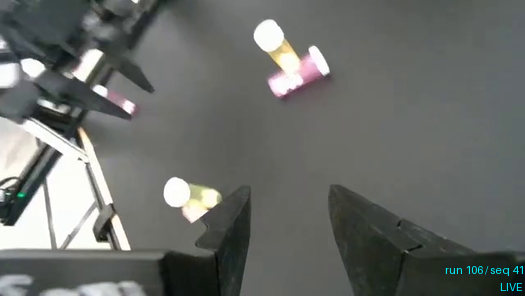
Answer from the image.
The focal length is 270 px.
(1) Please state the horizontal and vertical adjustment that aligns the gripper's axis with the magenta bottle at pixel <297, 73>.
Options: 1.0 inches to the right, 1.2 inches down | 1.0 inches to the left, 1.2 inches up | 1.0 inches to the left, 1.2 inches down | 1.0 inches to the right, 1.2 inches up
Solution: 1.0 inches to the right, 1.2 inches up
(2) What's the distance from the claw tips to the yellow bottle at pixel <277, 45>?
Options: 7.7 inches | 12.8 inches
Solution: 7.7 inches
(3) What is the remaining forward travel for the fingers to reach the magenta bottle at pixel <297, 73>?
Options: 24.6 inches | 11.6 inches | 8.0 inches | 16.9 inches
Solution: 8.0 inches
